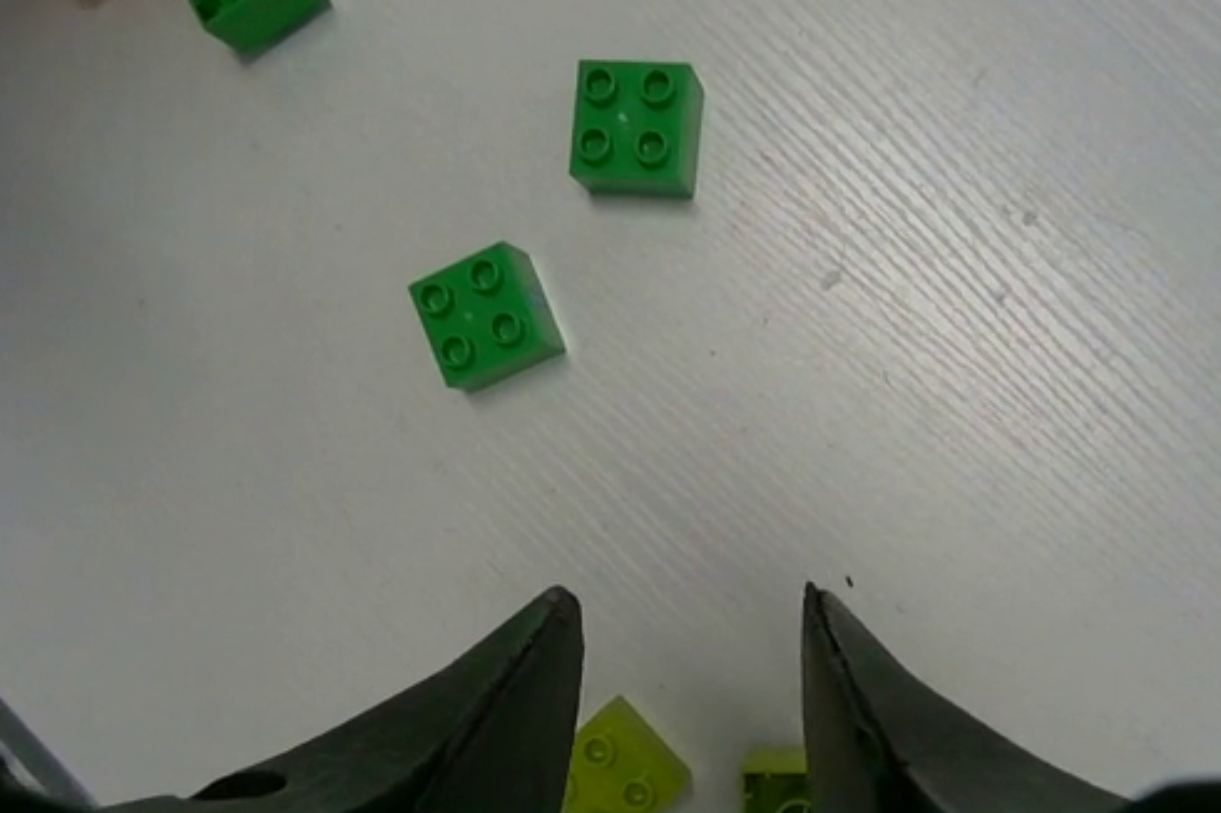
(1) Width of the green lego @ [640, 113] please.
A) 3.4 centimeters
B) 4.9 centimeters
Solution: A) 3.4 centimeters
(2) Range to the green lego @ [640, 113]?
A) 14.6 centimeters
B) 26.2 centimeters
Solution: B) 26.2 centimeters
